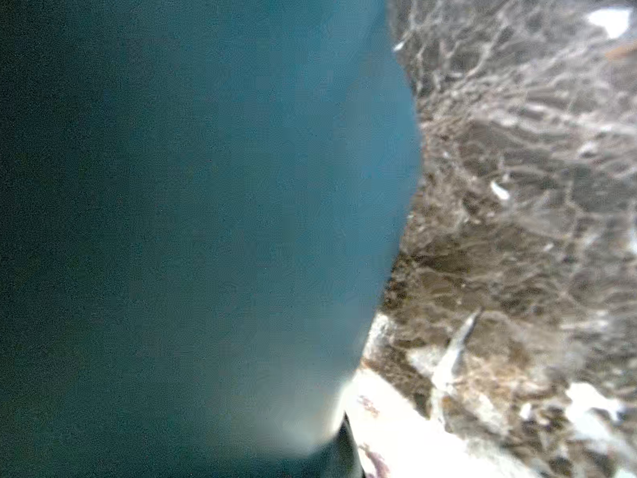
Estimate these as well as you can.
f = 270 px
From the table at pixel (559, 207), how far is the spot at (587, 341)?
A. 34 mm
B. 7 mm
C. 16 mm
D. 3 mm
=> A
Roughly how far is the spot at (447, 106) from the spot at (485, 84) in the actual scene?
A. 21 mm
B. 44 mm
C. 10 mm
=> C
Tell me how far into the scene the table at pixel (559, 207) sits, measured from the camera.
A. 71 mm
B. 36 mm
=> A
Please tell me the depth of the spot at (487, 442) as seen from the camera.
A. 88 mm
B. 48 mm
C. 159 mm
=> A
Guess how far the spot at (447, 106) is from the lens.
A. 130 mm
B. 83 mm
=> B
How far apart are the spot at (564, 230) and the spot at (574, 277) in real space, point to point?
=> 12 mm
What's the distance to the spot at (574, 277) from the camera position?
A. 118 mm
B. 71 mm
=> B
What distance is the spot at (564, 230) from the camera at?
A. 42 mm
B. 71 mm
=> B
